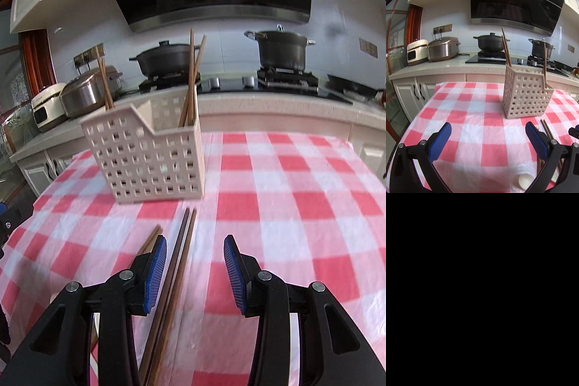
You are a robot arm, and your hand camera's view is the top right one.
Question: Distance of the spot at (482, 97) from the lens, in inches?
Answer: 14.8

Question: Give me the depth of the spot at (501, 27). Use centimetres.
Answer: 78.3

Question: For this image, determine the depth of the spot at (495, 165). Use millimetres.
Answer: 147

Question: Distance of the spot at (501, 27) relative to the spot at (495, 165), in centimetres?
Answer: 111.5

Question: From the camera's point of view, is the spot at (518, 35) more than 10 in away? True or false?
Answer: True.

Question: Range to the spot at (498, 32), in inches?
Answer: 32.1

